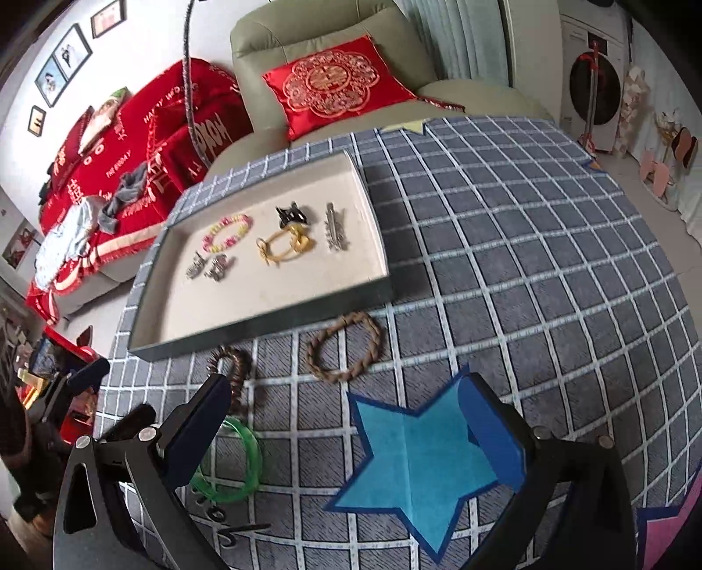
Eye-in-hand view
Tell me how far into the scene the spot at (276,494) sits, measured from the camera.
(A) 15.3 cm
(B) 7.2 cm
A
Tell me if the spot at (553,237) is nearer to the camera than 14 cm.
(A) Yes
(B) No
B
What's the camera depth reading for the spot at (445,500)?
(A) 12.6 cm
(B) 18.1 cm
A
The spot at (126,256) or the spot at (492,188), farther from camera?
(A) the spot at (492,188)
(B) the spot at (126,256)
B
